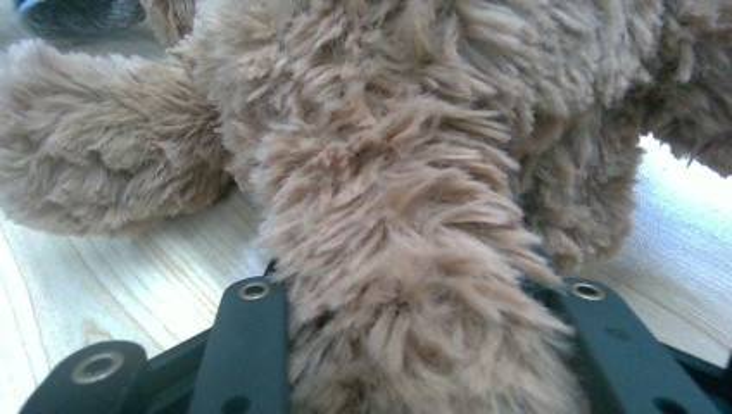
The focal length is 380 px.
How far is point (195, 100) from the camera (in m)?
0.134
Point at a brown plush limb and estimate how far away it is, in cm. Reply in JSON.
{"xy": [113, 154], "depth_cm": 11.7}
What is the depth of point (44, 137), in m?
0.107
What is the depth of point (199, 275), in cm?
13.4
